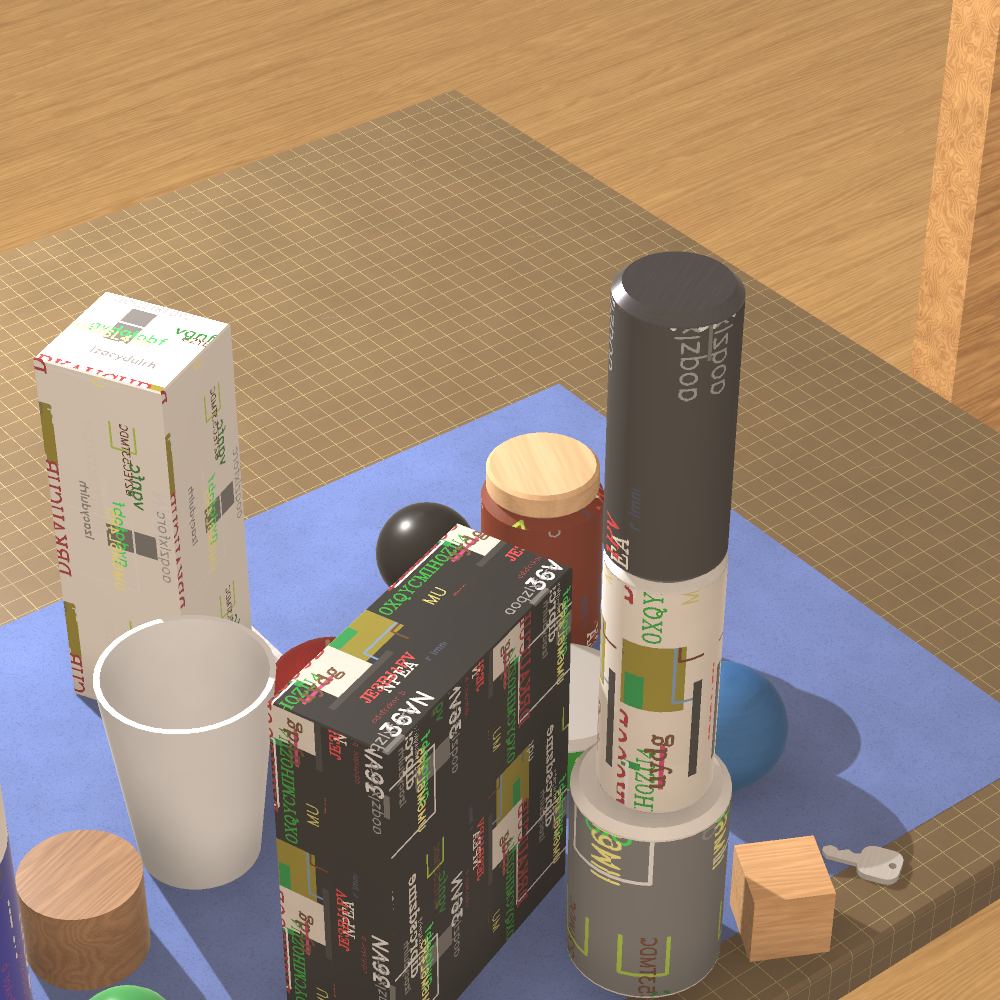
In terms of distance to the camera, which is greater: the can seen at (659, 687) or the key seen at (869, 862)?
the key
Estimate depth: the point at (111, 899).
1.22 m
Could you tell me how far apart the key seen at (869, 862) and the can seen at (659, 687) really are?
0.23 m
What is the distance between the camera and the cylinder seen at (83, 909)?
1.22 m
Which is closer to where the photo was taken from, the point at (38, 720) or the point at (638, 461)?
the point at (638, 461)
